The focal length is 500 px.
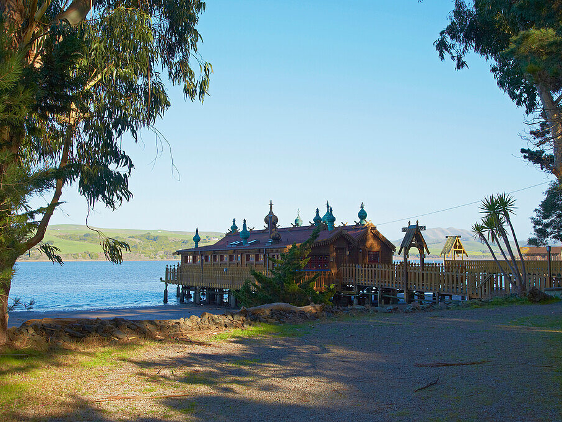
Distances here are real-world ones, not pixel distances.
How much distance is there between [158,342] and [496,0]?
21067 millimetres

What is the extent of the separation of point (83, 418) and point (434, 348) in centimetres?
611

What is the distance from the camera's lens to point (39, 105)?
894 centimetres

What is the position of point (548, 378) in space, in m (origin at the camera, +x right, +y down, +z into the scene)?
(3.59, 2.25, 6.57)

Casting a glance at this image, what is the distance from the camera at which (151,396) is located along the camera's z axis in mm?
6263

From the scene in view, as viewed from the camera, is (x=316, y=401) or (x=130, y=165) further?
(x=130, y=165)

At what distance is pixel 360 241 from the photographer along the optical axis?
33280 millimetres

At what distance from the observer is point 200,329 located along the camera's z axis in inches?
437

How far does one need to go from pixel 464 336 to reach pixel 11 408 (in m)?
8.24

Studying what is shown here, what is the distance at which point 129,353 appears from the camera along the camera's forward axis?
880 centimetres

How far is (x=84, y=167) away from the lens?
9849 mm

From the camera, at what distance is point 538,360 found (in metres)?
7.62

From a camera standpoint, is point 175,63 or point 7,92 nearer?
point 7,92

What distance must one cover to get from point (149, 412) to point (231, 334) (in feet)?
17.1

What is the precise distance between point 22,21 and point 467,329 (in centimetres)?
1112

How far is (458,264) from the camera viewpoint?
26.6 m

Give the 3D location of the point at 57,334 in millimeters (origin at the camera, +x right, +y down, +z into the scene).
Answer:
(-4184, 2314, 9485)

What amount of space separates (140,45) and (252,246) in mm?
25546

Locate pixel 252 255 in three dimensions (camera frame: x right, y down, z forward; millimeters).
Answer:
(-2012, 3211, 35897)

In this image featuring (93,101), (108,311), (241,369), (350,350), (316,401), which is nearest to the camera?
(316,401)

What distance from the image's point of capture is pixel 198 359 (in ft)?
27.7

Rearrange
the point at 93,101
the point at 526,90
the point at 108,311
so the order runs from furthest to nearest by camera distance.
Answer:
the point at 108,311, the point at 526,90, the point at 93,101

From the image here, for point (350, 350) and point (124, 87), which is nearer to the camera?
point (350, 350)
